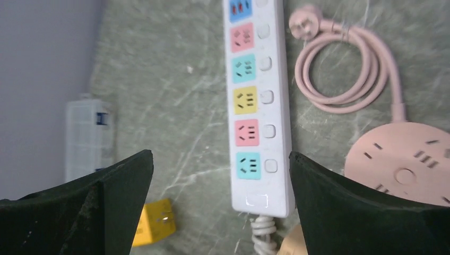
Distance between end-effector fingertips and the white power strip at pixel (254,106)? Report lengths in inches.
6.1 inches

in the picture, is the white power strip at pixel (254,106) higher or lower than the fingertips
higher

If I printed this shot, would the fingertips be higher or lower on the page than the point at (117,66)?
lower

